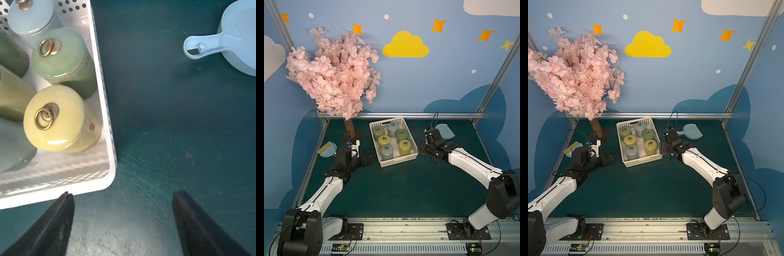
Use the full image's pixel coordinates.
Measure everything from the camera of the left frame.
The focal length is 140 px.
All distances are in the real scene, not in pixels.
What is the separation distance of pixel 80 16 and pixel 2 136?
0.903 ft

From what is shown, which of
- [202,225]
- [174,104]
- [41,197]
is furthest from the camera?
[174,104]

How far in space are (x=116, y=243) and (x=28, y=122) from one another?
0.204 m

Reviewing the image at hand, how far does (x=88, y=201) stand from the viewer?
0.771ft

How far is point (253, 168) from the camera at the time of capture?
0.233m

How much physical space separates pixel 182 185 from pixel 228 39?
0.245 m

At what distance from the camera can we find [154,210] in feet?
0.748

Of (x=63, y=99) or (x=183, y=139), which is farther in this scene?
(x=183, y=139)

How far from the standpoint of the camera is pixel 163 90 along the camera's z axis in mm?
266

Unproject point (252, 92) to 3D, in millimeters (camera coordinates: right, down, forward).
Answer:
(211, -57, 257)

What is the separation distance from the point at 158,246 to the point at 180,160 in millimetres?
121

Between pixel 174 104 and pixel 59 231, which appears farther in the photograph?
pixel 174 104

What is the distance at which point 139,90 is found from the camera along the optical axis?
0.878ft

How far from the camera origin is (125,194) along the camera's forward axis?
0.234 meters

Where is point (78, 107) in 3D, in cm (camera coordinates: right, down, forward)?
(-6.3, -2.5, 17.6)

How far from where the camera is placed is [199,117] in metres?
0.253

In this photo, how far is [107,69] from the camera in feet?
0.919
